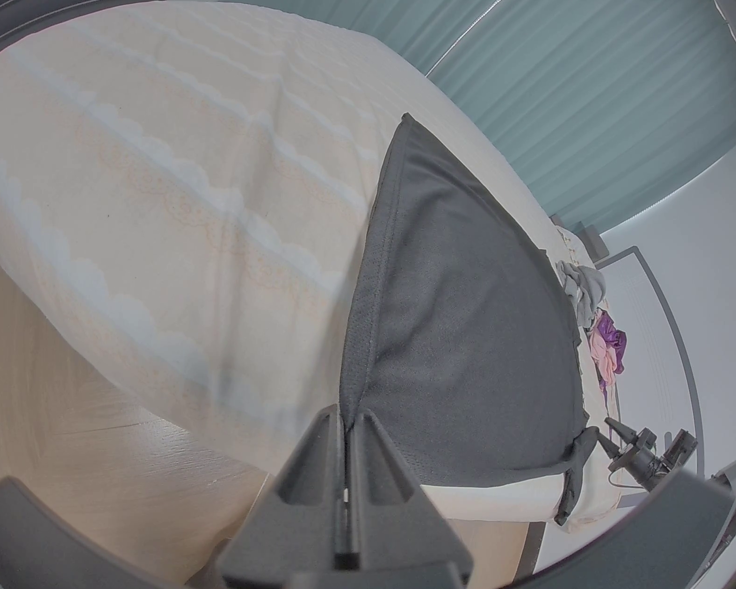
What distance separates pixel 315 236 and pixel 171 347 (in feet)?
0.327

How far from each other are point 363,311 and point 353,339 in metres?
0.018

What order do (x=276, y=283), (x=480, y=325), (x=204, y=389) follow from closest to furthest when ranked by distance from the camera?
(x=204, y=389) → (x=276, y=283) → (x=480, y=325)

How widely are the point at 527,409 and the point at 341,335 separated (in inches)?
8.88

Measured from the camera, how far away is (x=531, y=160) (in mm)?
1320

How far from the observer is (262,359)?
4.03 inches

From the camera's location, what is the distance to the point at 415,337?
0.515 ft

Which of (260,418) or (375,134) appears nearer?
(260,418)

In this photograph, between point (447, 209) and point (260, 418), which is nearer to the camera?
point (260, 418)

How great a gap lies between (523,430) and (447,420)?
126mm

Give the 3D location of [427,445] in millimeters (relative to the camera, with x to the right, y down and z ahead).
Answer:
(38, 92, 135)

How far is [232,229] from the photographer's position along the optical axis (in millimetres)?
111

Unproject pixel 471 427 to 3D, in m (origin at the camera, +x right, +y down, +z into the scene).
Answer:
(0.077, 0.098, 0.161)

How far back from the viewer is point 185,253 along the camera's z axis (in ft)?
0.308

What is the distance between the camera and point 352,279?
5.90 inches

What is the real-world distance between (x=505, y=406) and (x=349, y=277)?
0.182m

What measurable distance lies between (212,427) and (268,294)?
70mm

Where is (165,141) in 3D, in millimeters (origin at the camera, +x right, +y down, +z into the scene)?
(-118, -91, 99)

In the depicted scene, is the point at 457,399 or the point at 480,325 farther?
the point at 480,325

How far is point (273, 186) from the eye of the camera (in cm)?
13.8

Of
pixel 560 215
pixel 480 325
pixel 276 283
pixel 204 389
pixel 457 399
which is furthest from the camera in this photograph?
pixel 560 215

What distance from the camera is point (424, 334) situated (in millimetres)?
164

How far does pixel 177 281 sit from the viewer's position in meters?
0.089
